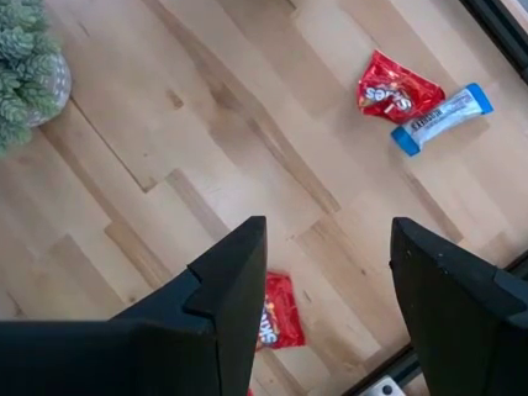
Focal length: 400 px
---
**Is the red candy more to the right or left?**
right

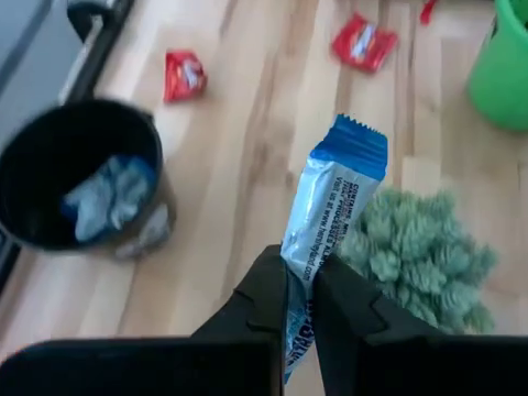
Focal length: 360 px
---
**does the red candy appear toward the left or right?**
right

